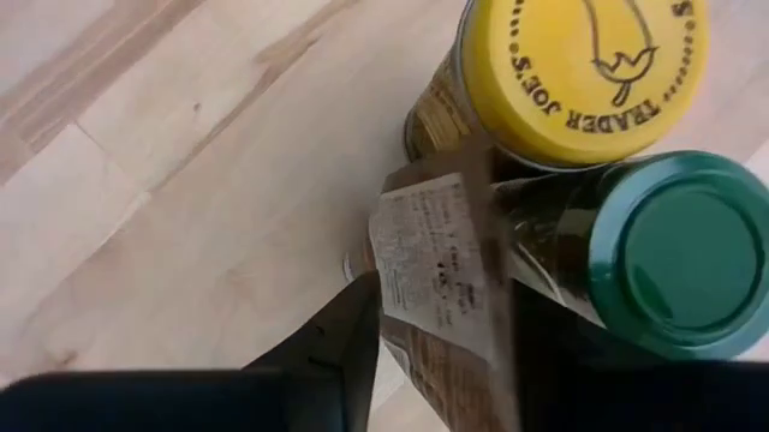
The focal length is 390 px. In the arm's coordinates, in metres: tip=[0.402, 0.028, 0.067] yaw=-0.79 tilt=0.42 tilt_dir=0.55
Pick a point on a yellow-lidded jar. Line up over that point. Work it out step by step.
Yellow-lidded jar: pixel (577, 72)
Spot straight below the gripper: (422, 284)
Gap right in the image: about 0.022 m
Gap up in the image: about 0.045 m
Image right, in the arm's axes = (cos(yaw), sin(yaw)) = (cos(-0.79), sin(-0.79)) = (0.704, -0.710)
Image up, in the arm's axes = (-sin(yaw), cos(yaw)) = (0.710, 0.704)
Move = gap right * image right + gap up * image up = 0.022 * (0.704, -0.710) + 0.045 * (0.710, 0.704) = (0.047, 0.016) m
Target = tip + move = (0.402, 0.028) + (0.047, 0.016) = (0.449, 0.044) m
Distance to move = sqrt(0.047^2 + 0.016^2) = 0.050 m
Lined up already (within 0.02 m)? 0.050 >= 0.02, so no
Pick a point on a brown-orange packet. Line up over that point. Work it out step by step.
Brown-orange packet: pixel (439, 264)
Spot straight below the gripper: (422, 284)
Gap right in the image: about 0.000 m
Gap up in the image: about 0.007 m
Image right, in the arm's axes = (cos(yaw), sin(yaw)) = (cos(-0.79), sin(-0.79)) = (0.704, -0.710)
Image up, in the arm's axes = (-sin(yaw), cos(yaw)) = (0.710, 0.704)
Move = gap right * image right + gap up * image up = 0.000 * (0.704, -0.710) + 0.007 * (0.710, 0.704) = (0.005, 0.005) m
Target = tip + move = (0.402, 0.028) + (0.005, 0.005) = (0.407, 0.033) m
Distance to move = sqrt(0.005^2 + 0.005^2) = 0.007 m
Lined up already (within 0.02 m)? 0.007 < 0.02, so yes
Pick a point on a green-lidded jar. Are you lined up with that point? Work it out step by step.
Green-lidded jar: pixel (679, 245)
Spot straight below the gripper: (422, 284)
Gap right in the image: about 0.044 m
Gap up in the image: about 0.012 m
Image right, in the arm's axes = (cos(yaw), sin(yaw)) = (cos(-0.79), sin(-0.79)) = (0.704, -0.710)
Image up, in the arm's axes = (-sin(yaw), cos(yaw)) = (0.710, 0.704)
Move = gap right * image right + gap up * image up = 0.044 * (0.704, -0.710) + 0.012 * (0.710, 0.704) = (0.039, -0.023) m
Target = tip + move = (0.402, 0.028) + (0.039, -0.023) = (0.441, 0.005) m
Distance to move = sqrt(0.039^2 + (-0.023)^2) = 0.045 m
Lined up (within 0.02 m)? 0.045 >= 0.02, so no
